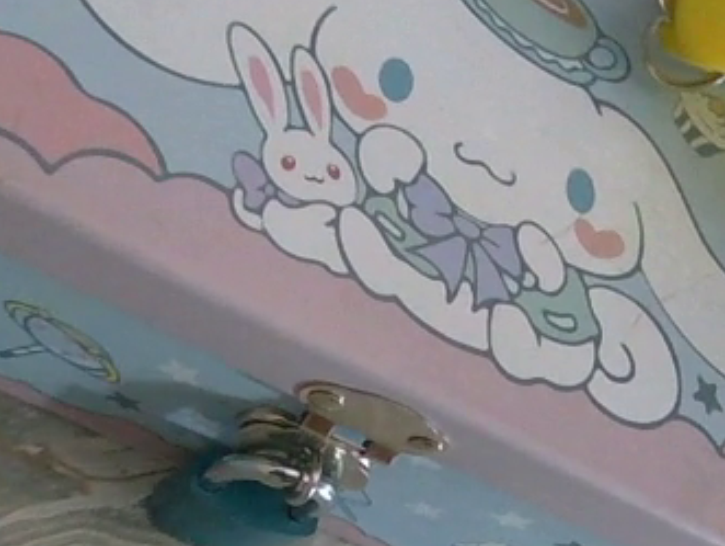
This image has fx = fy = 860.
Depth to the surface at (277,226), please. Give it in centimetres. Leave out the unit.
10.7
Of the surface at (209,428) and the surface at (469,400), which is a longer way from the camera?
surface at (209,428)
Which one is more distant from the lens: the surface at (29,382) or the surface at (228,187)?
surface at (29,382)
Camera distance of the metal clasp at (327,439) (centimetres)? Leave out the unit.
12.4
